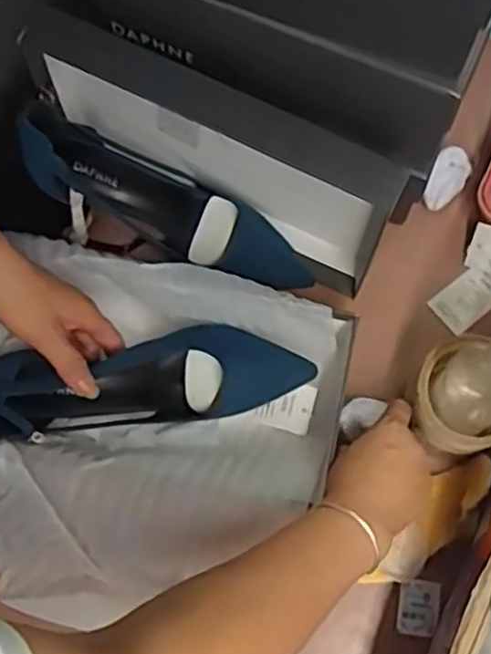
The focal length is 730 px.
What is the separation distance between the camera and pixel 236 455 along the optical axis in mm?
572

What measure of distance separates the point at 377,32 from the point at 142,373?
1.006 ft

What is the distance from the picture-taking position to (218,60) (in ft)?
1.951

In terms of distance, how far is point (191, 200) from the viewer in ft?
2.171

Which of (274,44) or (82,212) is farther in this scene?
(82,212)

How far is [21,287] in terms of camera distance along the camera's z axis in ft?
1.707

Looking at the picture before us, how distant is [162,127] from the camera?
2.102ft

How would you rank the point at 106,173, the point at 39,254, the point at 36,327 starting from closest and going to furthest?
the point at 36,327 < the point at 39,254 < the point at 106,173

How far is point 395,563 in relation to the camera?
1.829ft

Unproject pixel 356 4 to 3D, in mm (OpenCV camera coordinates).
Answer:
(72, -205, 488)

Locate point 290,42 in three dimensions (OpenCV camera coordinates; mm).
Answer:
(33, -201, 542)

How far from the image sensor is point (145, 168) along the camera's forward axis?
64.9 cm

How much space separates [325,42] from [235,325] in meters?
0.217

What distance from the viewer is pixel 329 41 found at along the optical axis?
20.70 inches

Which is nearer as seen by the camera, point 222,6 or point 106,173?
point 222,6

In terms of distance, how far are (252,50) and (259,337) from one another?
21.5cm

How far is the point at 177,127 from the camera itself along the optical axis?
2.067ft

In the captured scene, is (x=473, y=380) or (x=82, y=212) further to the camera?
(x=82, y=212)

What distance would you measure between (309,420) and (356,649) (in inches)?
7.69

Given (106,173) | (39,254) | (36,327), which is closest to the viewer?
(36,327)

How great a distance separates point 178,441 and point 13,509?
0.142 m

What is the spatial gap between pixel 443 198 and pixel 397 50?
7.65 inches

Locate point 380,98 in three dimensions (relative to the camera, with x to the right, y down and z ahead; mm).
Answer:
(100, -167, 552)
